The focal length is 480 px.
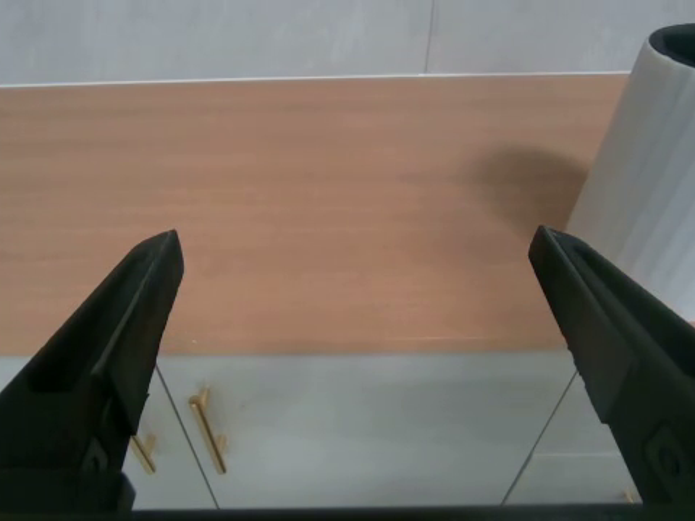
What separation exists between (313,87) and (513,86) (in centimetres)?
34.8

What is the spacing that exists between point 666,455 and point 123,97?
2.876 feet

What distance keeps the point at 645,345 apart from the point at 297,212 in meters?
0.45

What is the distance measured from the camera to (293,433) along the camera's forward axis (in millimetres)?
503

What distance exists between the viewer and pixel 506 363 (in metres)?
0.43

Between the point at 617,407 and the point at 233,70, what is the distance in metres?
0.87

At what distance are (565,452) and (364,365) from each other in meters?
0.34

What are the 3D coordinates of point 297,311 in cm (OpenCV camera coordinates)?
(-4.3, 4.4, 40.4)

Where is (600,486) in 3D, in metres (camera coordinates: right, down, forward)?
(0.364, 0.327, 0.679)

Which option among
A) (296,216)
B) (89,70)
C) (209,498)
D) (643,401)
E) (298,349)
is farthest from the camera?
(89,70)

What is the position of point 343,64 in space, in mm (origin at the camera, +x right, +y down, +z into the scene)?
(-7, -352, 839)

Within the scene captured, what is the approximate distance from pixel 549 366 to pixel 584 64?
0.67 meters

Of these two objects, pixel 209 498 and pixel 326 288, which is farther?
pixel 209 498

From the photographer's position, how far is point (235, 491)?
623 mm

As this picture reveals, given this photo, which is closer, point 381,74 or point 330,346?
point 330,346

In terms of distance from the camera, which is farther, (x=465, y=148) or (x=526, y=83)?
(x=526, y=83)

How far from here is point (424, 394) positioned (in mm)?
458

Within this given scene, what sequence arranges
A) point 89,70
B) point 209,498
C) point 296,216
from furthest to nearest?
1. point 89,70
2. point 209,498
3. point 296,216

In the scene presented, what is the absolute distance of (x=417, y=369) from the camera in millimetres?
425

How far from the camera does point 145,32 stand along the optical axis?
777 mm

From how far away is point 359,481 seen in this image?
61.4cm

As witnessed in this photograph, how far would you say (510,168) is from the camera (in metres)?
0.60

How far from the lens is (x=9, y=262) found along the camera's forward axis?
0.45 meters
